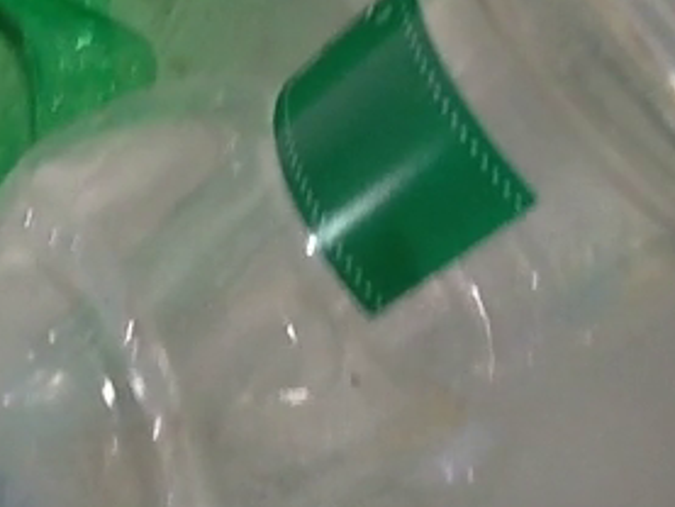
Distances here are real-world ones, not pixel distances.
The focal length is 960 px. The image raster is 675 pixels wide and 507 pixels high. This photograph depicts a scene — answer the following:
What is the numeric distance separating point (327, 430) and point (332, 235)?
1.8cm

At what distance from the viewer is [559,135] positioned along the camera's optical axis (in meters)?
0.071

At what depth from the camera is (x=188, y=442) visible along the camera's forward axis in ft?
0.288

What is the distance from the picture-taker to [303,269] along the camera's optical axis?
0.273ft

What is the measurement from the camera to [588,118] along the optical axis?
0.069 metres

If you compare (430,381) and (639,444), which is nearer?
(430,381)

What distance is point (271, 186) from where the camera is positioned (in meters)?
0.085

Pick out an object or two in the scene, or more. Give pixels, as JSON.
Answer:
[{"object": "green neck band", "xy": [395, 145]}]

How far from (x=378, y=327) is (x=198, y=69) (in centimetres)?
8.7

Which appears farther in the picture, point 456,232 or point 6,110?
point 6,110

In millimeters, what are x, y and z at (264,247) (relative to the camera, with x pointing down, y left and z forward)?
(-1, 7, 85)

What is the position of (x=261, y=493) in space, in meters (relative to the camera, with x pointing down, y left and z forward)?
(0.022, 0.007, 0.088)

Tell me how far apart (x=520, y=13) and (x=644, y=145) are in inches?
0.52

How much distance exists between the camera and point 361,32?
0.274ft

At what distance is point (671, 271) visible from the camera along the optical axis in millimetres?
74

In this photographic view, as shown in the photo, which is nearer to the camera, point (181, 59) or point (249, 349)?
point (249, 349)

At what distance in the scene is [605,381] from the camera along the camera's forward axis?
120 mm
